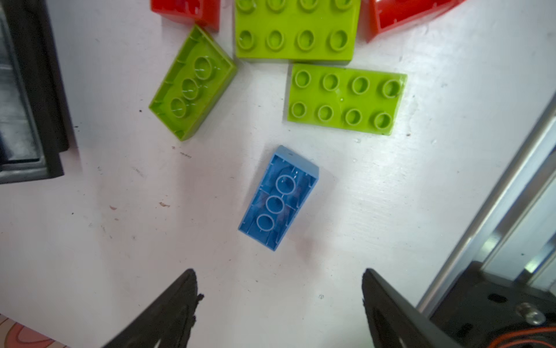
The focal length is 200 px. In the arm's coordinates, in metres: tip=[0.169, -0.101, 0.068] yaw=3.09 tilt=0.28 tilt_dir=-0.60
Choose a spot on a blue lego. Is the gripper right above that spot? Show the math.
Blue lego: at (290, 178)
Going straight down, the gripper lands at: (297, 211)
Error right in the image ≈ -0.003 m
Error up in the image ≈ 0.035 m
Image right, in the arm's axes = (cos(yaw), sin(yaw)) = (cos(3.09), sin(3.09)) = (-0.999, 0.052)
Image up, in the arm's axes = (-sin(yaw), cos(yaw)) = (-0.052, -0.999)
Move = error right × image right + error up × image up = -0.003 × (-0.999, 0.052) + 0.035 × (-0.052, -0.999) = (0.001, -0.035) m
Target = tip + move = (0.169, -0.101) + (0.001, -0.035) = (0.170, -0.136) m
Length of the move = √(0.001² + (-0.035)²) = 0.035 m
Lined up (within 0.02 m)? 0.035 ≥ 0.02, so no
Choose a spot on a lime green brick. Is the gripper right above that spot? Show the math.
Lime green brick: at (282, 29)
Going straight down, the gripper lands at: (297, 211)
Error right in the image ≈ -0.008 m
Error up in the image ≈ 0.112 m
Image right, in the arm's axes = (cos(yaw), sin(yaw)) = (cos(3.09), sin(3.09)) = (-0.999, 0.052)
Image up, in the arm's axes = (-sin(yaw), cos(yaw)) = (-0.052, -0.999)
Move = error right × image right + error up × image up = -0.008 × (-0.999, 0.052) + 0.112 × (-0.052, -0.999) = (0.002, -0.112) m
Target = tip + move = (0.169, -0.101) + (0.002, -0.112) = (0.171, -0.213) m
Length of the move = √(0.002² + (-0.112)²) = 0.112 m
Lined up (within 0.02 m)? 0.112 ≥ 0.02, so no
